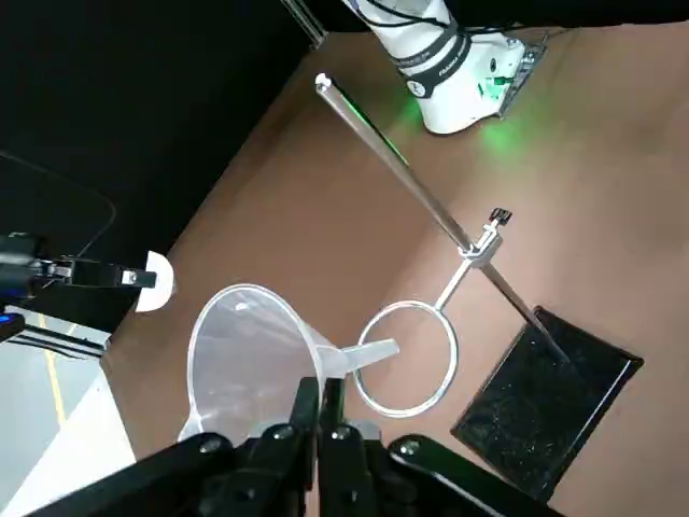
At what distance from the camera does the funnel @ (251, 347) appear, in meters?
Answer:
0.219m.
Could you check if the surface at (522, 84) is closer to the camera than 1m? (Y/N)
Answer:
Y.
closest to cam between the surface at (271, 491) and the surface at (193, 44)?
Answer:
The surface at (271, 491).
Let me know the depth of the surface at (231, 253). (in meters)
Answer:
1.059m.
Pick the nearer of the surface at (42, 80) and the surface at (421, 212).
Answer:
The surface at (421, 212).
Estimate the distance from the camera to the surface at (193, 319). (in meters)
Answer:
1.041m.
